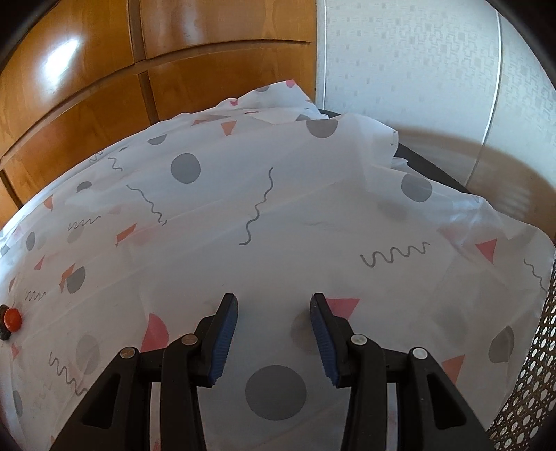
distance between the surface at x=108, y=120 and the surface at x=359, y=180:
16.9 inches
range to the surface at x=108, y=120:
10.2 inches
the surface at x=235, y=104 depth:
12.5 inches
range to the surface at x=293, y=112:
11.9 inches
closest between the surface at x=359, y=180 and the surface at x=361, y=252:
the surface at x=361, y=252
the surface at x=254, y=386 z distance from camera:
3.7 inches
